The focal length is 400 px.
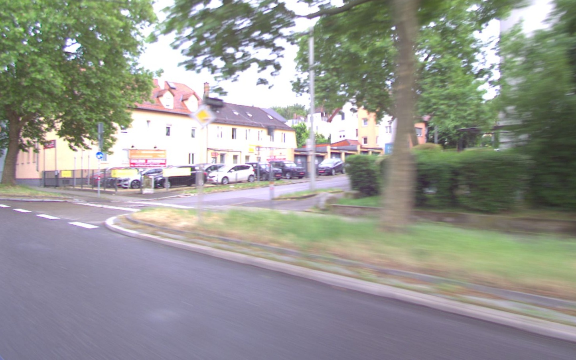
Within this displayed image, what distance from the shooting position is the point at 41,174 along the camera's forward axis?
3702 centimetres

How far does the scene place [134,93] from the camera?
28393mm

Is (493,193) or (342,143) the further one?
(342,143)

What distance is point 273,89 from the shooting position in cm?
1052

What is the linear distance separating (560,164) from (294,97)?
19.7 metres

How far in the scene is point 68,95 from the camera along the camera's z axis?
24232mm

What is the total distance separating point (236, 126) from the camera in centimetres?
5263

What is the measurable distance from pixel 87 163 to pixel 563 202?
132 feet

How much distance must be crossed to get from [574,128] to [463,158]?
287 centimetres

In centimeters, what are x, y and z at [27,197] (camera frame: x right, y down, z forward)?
(-1316, 85, 2081)

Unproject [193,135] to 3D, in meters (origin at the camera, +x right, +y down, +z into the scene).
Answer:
(-11.41, -5.29, 48.58)

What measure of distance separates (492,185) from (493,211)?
721 mm

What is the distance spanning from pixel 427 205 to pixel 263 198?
1070cm

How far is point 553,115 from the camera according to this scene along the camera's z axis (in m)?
9.43

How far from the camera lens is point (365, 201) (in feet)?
46.2

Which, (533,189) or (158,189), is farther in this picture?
(158,189)

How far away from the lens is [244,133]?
53857mm

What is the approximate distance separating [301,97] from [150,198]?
11.6 meters

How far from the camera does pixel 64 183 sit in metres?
32.9

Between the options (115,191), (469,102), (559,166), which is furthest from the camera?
(115,191)

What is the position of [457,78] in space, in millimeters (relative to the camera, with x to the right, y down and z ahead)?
(9846, -5726, 22463)

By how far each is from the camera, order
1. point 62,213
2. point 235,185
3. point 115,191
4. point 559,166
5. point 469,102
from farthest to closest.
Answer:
point 235,185
point 115,191
point 469,102
point 62,213
point 559,166

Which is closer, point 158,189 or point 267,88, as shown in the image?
point 267,88
